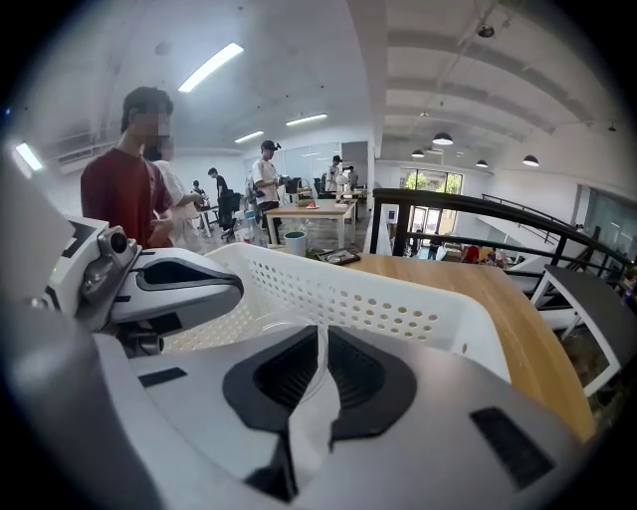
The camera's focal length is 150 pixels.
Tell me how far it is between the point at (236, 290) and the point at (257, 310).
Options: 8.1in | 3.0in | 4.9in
8.1in
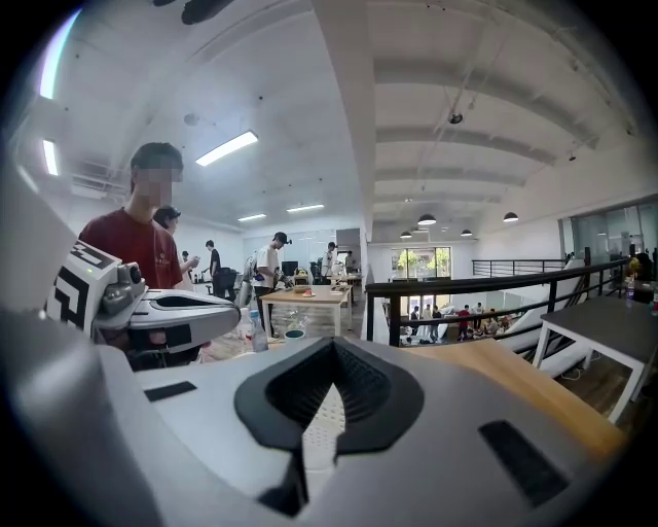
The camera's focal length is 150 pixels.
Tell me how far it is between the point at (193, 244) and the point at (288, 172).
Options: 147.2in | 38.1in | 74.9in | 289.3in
147.2in
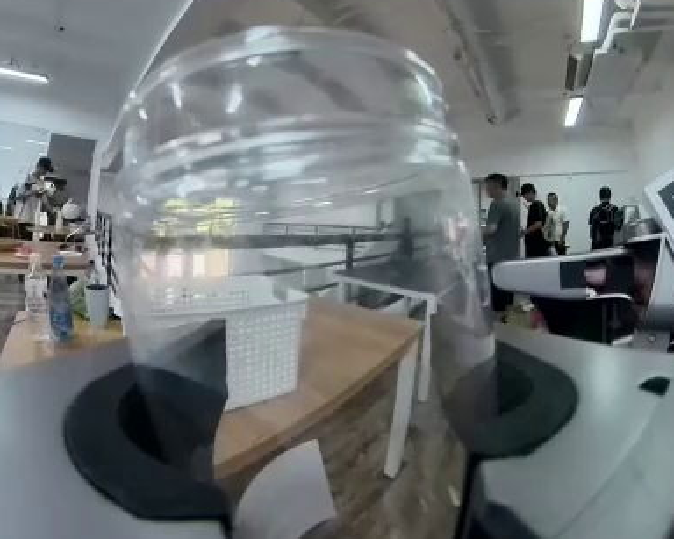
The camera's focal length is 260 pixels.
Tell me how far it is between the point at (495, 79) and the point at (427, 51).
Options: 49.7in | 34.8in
49.7in
